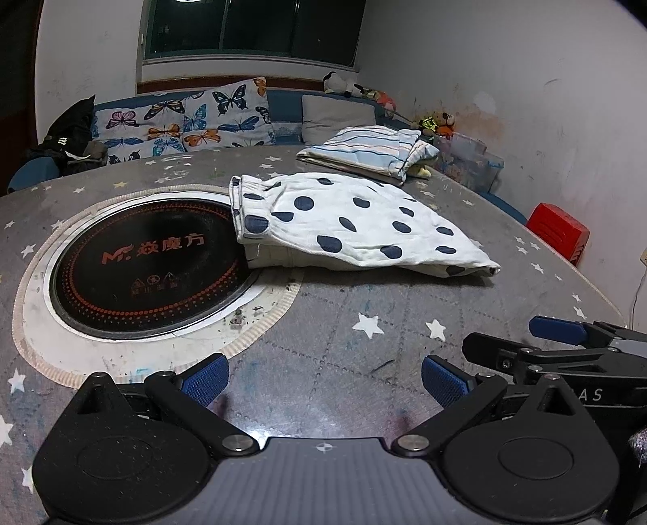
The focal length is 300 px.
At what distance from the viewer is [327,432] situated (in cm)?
15.5

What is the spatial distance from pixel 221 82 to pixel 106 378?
2.51m

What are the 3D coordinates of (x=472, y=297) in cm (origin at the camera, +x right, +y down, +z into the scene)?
(14.8, 1.4, 27.7)

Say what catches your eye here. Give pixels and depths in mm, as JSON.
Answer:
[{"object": "dotted garment", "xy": [352, 222], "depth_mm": 287}, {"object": "bench", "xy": [344, 335], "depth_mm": 216}, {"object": "round black hob", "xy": [150, 263], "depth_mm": 249}]

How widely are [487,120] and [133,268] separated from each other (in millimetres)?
2079

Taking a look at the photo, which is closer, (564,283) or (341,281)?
(341,281)

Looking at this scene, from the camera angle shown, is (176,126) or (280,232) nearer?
(280,232)

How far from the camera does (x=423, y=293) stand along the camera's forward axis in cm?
26.8

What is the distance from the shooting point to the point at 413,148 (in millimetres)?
512

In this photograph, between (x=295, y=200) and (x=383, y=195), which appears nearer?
(x=295, y=200)

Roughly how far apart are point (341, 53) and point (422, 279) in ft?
10.21

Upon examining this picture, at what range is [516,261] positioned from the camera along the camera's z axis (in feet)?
1.17

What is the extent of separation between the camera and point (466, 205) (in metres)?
0.49

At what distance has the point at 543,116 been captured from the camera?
1.19 m

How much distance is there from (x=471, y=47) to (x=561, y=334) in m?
2.22

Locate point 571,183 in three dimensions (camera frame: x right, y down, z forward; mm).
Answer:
(1360, -550, 1173)

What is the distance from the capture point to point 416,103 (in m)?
2.02

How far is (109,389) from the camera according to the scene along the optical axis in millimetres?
73
